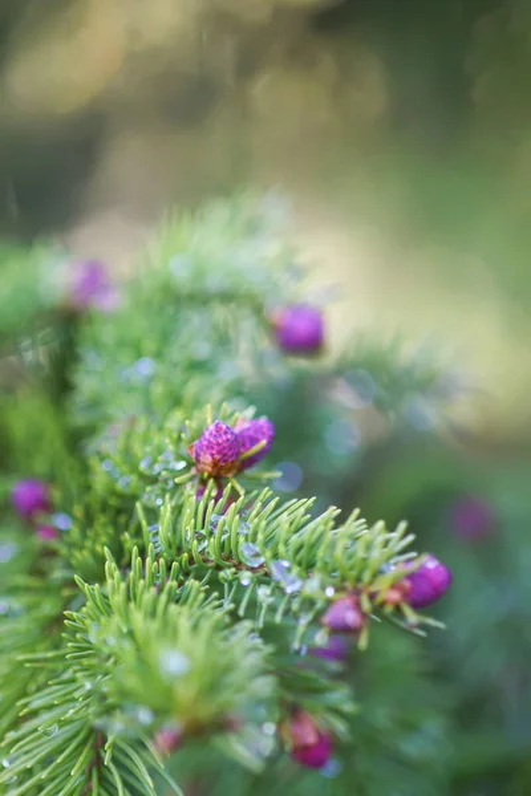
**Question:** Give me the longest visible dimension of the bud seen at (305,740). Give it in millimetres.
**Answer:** Estimated 15 mm.

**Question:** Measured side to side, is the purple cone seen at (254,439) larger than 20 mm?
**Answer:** No

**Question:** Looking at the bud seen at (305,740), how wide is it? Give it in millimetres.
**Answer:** Best guess: 9 mm.

